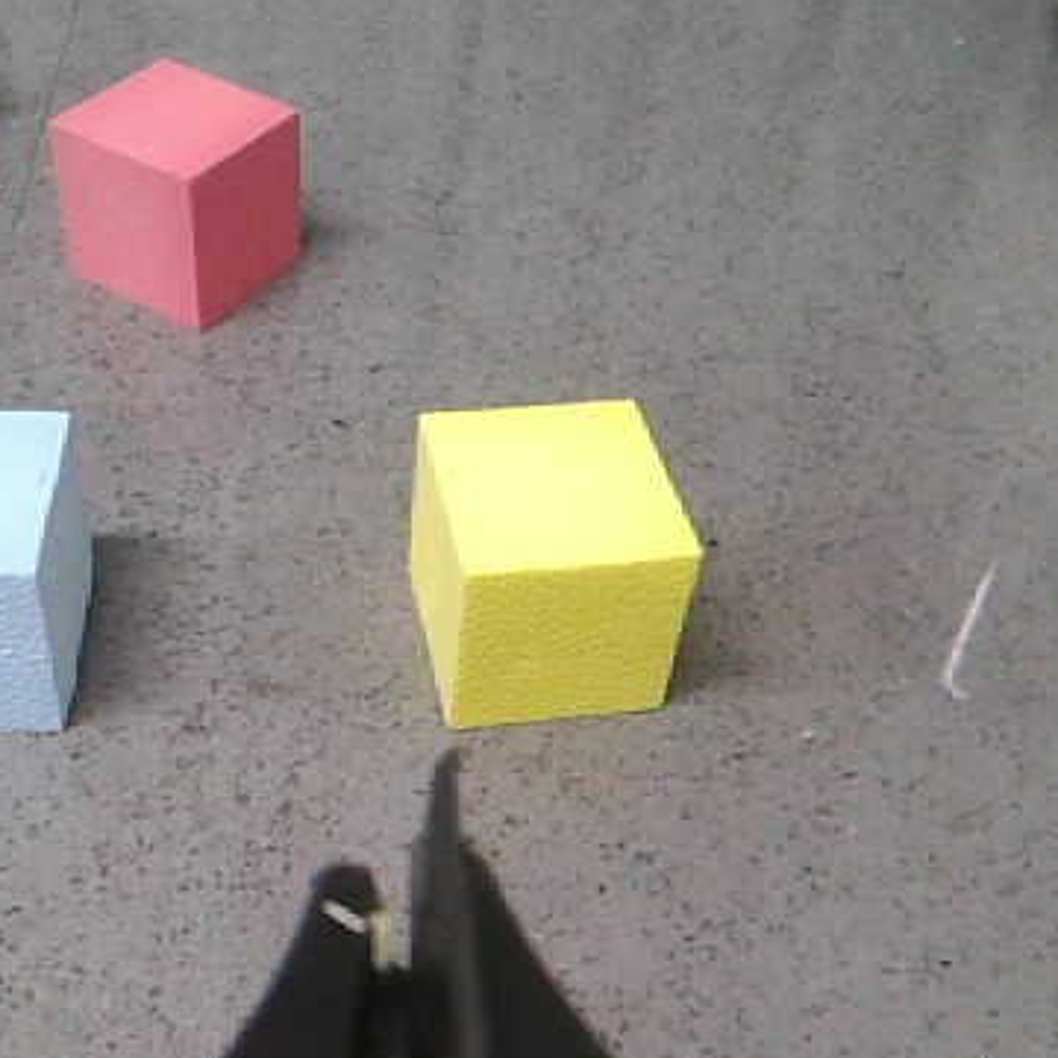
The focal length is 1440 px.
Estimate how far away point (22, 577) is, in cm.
34.0
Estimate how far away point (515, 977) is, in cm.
9.3
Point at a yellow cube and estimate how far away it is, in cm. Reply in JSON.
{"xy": [553, 556], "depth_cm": 34.7}
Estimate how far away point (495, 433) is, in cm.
38.0
